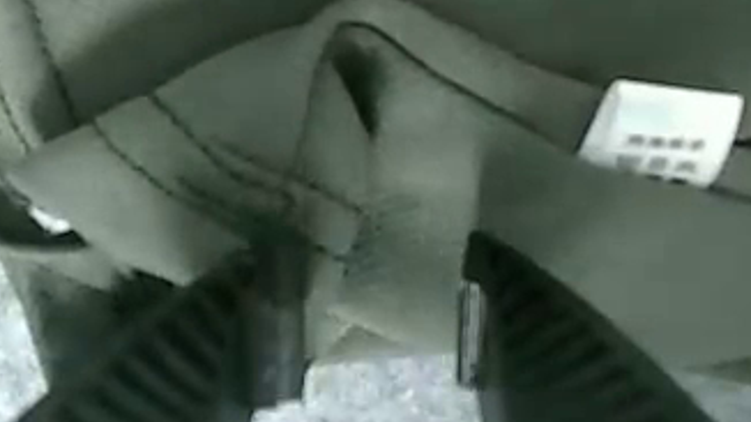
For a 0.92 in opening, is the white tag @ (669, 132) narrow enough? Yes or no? Yes.
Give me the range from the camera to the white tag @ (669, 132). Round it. 0.14 m.
